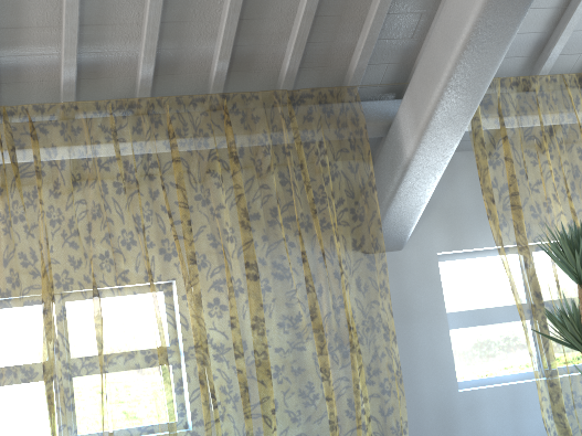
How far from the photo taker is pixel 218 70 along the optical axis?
548 centimetres

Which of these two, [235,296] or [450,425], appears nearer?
[450,425]

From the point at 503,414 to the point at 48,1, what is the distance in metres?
4.01

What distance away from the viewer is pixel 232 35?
5.29 m

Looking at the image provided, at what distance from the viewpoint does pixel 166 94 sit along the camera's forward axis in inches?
222

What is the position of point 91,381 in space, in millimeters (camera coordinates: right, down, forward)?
(-2200, 1797, 10724)

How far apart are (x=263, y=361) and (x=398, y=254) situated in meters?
8.54

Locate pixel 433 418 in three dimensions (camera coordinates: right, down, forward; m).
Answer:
(0.93, 1.31, 6.54)

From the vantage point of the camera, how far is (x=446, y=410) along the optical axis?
657 centimetres

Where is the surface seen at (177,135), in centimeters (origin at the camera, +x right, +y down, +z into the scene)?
(-131, -95, 1115)

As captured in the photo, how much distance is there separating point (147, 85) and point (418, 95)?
1525 mm

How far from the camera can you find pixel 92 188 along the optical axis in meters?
11.2

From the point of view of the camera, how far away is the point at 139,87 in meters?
5.44

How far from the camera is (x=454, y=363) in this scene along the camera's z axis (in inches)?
261

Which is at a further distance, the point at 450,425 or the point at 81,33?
the point at 450,425

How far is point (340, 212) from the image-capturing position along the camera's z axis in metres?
11.3

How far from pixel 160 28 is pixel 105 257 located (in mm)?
6004

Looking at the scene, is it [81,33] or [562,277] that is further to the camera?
[562,277]

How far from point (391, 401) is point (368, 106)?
18.8 feet

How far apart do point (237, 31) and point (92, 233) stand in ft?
19.8

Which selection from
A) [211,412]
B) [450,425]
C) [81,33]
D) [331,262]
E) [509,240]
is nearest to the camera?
[81,33]

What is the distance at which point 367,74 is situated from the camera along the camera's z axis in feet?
19.5

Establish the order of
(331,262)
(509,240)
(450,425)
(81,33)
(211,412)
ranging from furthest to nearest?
(509,240) > (331,262) > (211,412) > (450,425) > (81,33)
